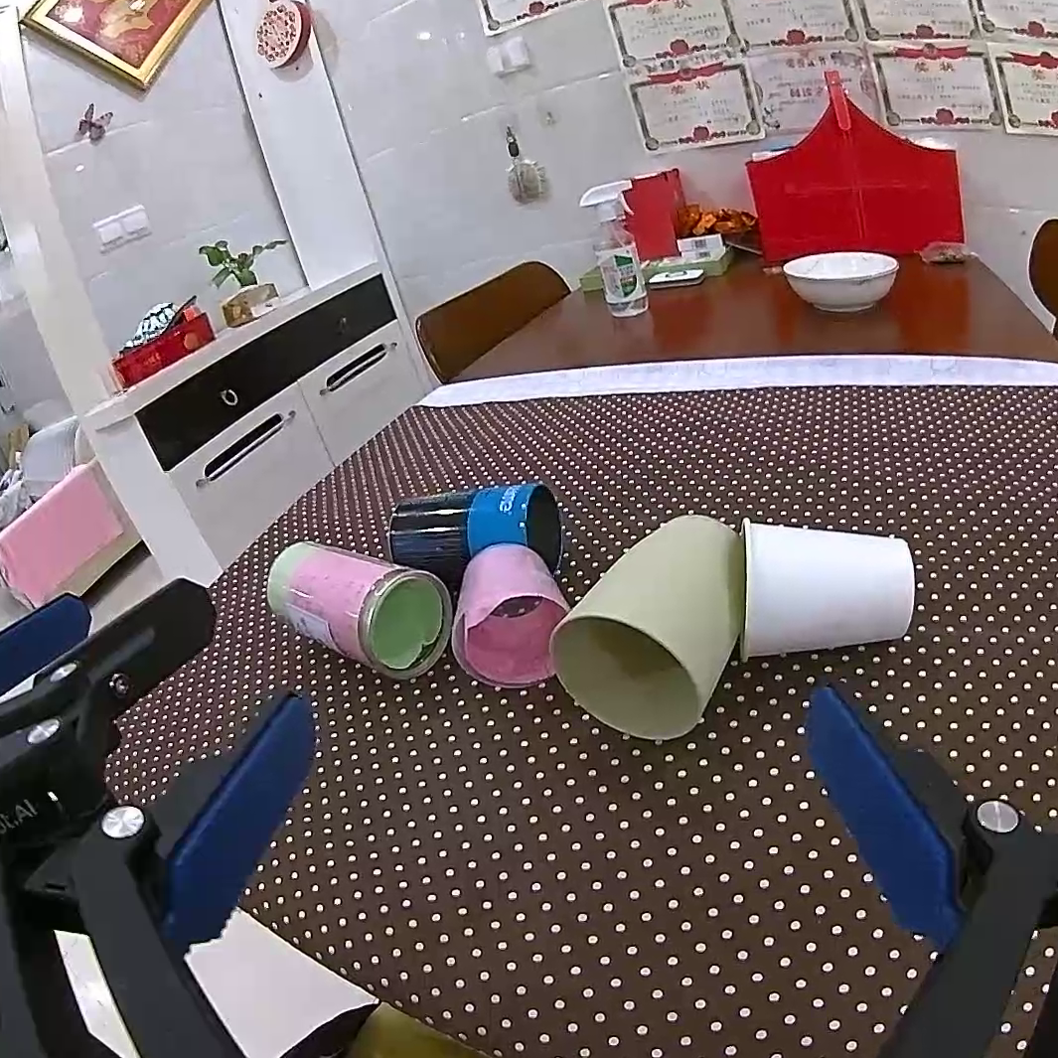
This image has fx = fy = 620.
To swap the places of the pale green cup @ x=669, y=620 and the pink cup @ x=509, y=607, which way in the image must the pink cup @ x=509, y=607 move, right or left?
right
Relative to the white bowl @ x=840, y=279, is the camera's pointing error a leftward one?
yes
